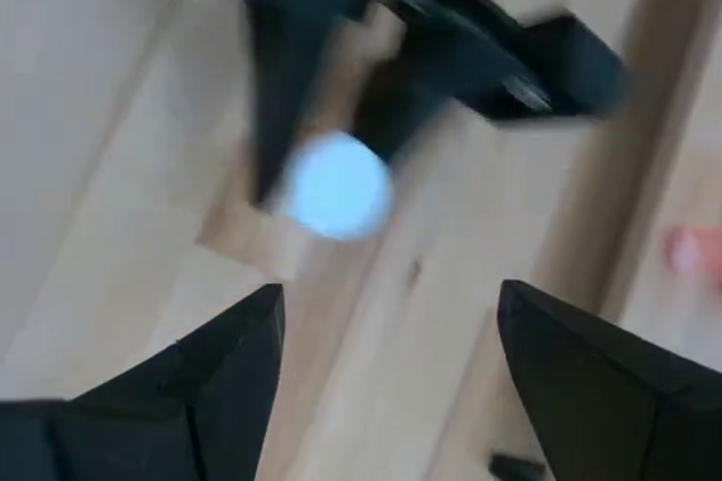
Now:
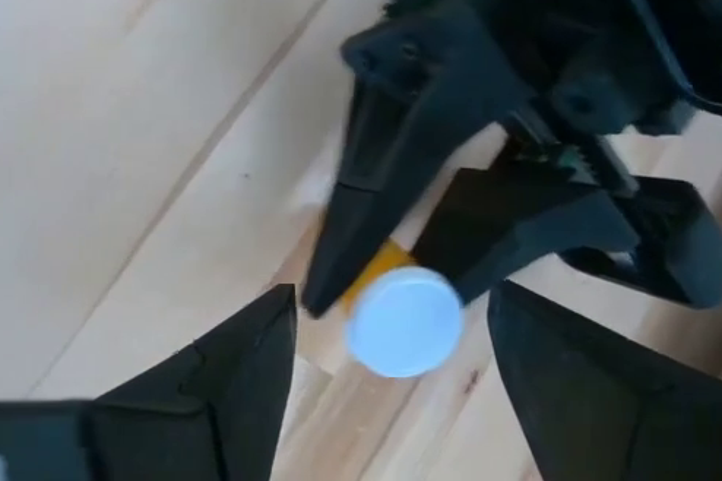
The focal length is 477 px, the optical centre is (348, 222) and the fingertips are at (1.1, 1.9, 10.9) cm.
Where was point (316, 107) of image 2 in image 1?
[220, 45]
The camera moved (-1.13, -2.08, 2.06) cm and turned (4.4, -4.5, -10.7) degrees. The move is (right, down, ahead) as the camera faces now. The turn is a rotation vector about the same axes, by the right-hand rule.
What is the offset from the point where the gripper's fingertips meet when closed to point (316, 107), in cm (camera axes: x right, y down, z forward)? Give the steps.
In image 1: (220, 45)
Lens distortion: small
With the camera's turn undone = (220, 45) rotated by (-4.4, 4.5, 10.7) degrees = (292, 71)
Disparity in y = 71 - 107 = -36 px
Pixels from centre = 71 - 222 = -151 px
Depth = (focal length * move down - pixels from centre * move ahead) / disparity = (477 * (-2.08) - (-151) * 2.06) / (-36) = (-992.16 - (-311.06)) / (-36) = -681.1 / (-36) = 18.9 cm
Right of the camera = (x - centre x) * depth / focal length = (316 - 348) * 18.9 / 477 = -1.3 cm
Down from the camera = (y - centre y) * depth / focal length = (107 - 222) * 18.9 / 477 = -4.6 cm
Offset = (right, down, depth) - fingertips = (-1.3, -4.6, 18.9) - (1.1, 1.9, 10.9) = (-2.4, -6.5, 8.0) cm
Between the fingers? no
